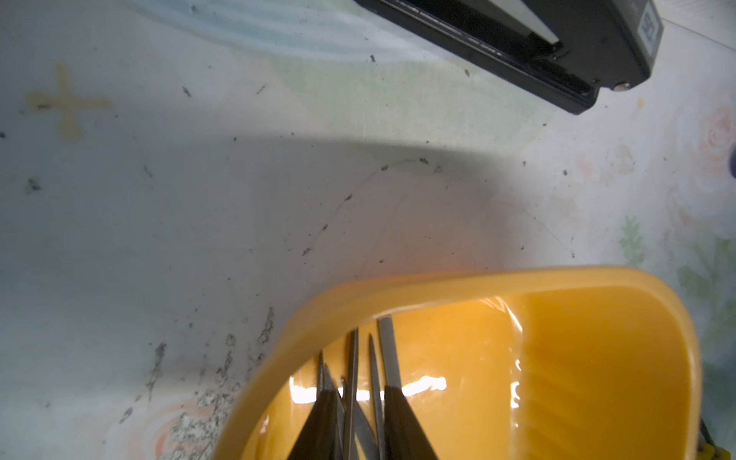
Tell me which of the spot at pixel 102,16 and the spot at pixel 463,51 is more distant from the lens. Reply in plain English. Comparing the spot at pixel 463,51 and the spot at pixel 102,16, the more distant object is the spot at pixel 463,51.
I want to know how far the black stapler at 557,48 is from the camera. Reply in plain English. Along the camera's viewing axis, the black stapler at 557,48 is 0.118 meters out.
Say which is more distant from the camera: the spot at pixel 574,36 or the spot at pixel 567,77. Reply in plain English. Between the spot at pixel 574,36 and the spot at pixel 567,77, the more distant from the lens is the spot at pixel 567,77.
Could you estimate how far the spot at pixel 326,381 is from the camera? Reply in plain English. The estimated depth of the spot at pixel 326,381 from the camera is 0.121 meters.
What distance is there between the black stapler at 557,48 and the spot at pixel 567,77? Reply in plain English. Between the black stapler at 557,48 and the spot at pixel 567,77, the distance is 0.024 meters.
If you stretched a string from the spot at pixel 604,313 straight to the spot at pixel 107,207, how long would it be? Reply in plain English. A string stretched from the spot at pixel 604,313 to the spot at pixel 107,207 would measure 0.203 meters.
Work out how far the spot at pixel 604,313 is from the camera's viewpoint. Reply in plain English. Relative to the camera, the spot at pixel 604,313 sits at a depth of 0.107 meters.
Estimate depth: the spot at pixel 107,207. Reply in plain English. Along the camera's viewing axis, the spot at pixel 107,207 is 0.099 meters out.
